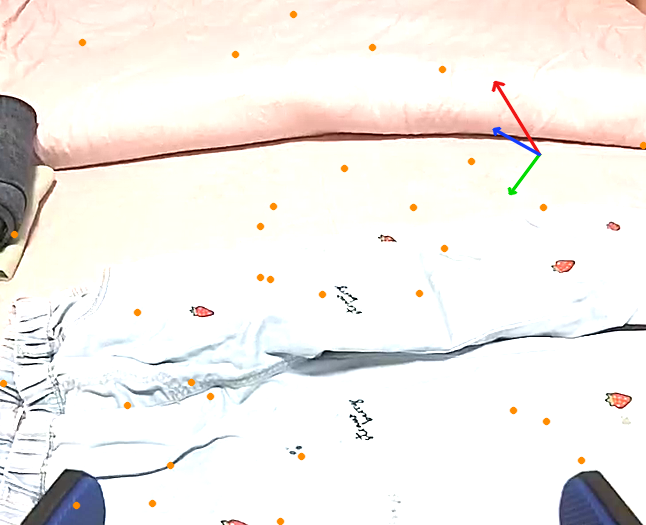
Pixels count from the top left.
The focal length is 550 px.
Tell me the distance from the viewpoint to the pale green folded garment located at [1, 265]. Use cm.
44.4 cm or so.
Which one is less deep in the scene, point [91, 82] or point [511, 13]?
Looks like point [91, 82].
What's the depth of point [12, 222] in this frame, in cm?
I'd estimate 45.2 cm.
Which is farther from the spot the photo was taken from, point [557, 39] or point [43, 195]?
I think point [557, 39].
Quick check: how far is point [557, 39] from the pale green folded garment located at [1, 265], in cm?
Roughly 80.0 cm in a straight line.
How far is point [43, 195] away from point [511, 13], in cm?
78.9 cm or so.
